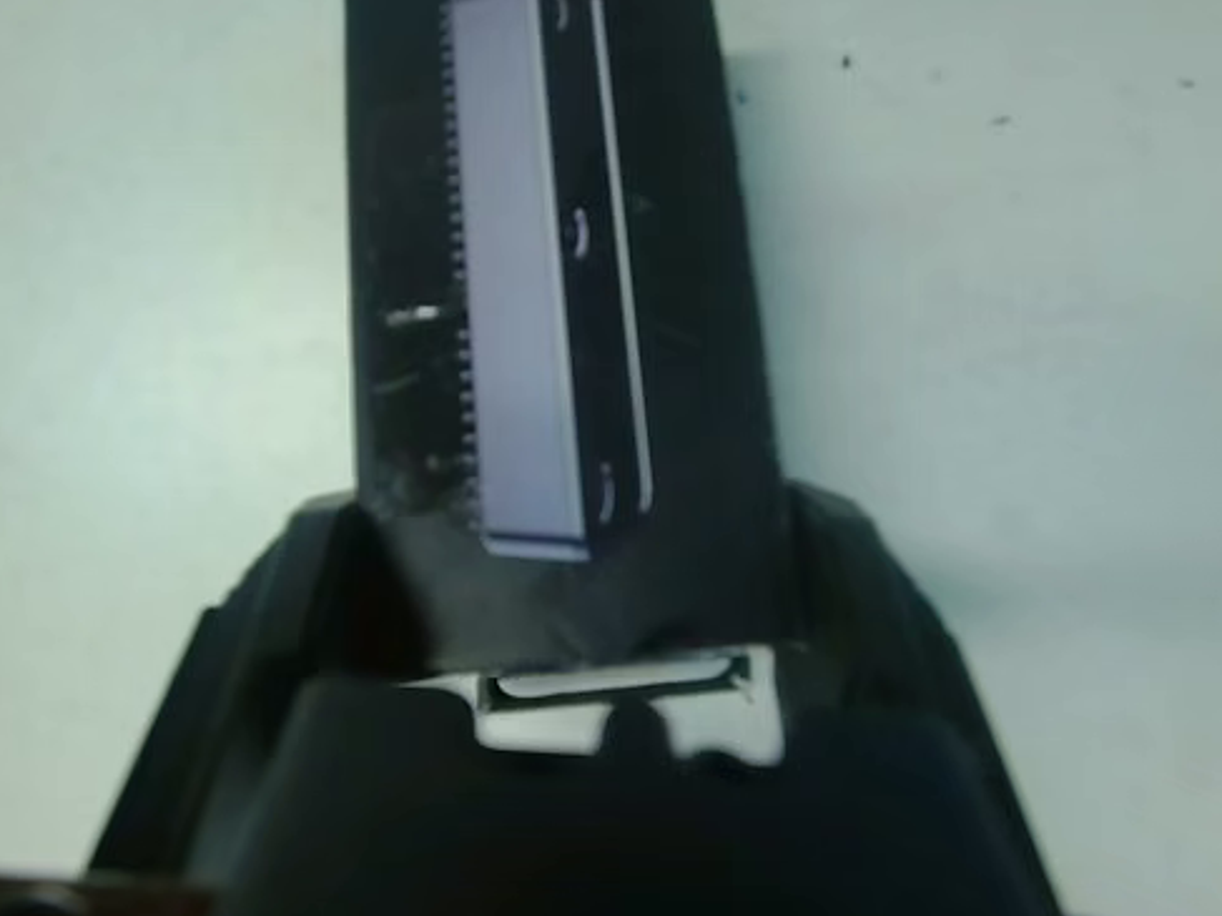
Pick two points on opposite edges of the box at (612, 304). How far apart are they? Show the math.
Real size ≈ 5.7 cm
Edge pixels: (354, 317), (753, 298)
Apparent size = √((753 − 354)² + (317 − 298)²) = 399 px
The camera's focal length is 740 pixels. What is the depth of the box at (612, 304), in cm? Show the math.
Distance from the camera = focal length × real size ÷ apparent size = 740 × 5.7 ÷ 399 = 10.6 cm
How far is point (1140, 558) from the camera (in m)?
0.143
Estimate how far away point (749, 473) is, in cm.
10.1
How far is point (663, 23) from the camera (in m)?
0.109
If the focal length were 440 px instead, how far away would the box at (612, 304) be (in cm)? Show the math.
Distance from the camera = focal length × real size ÷ apparent size = 440 × 5.7 ÷ 399 = 6.3 cm
